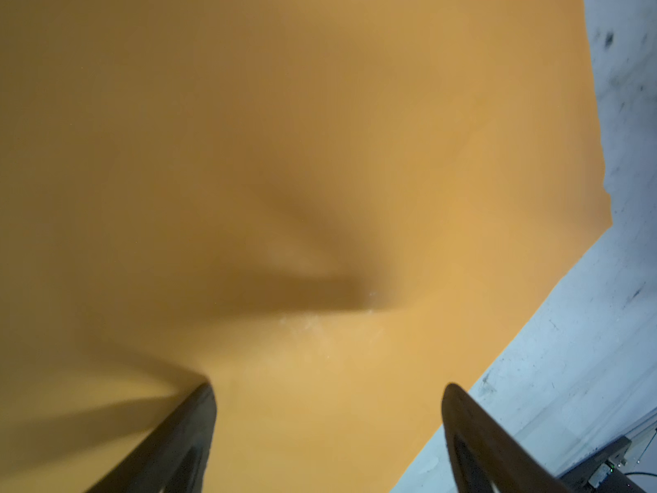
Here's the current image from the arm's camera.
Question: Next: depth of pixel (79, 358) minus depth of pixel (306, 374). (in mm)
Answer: -36 mm

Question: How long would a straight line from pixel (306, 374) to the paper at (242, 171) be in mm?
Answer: 77 mm

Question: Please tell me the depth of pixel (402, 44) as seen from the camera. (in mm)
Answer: 77 mm

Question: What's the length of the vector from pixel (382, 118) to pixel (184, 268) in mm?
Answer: 70 mm

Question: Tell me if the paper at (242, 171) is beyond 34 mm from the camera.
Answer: Yes

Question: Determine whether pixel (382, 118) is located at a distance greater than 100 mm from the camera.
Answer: No

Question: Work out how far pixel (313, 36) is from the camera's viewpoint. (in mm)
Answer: 69 mm

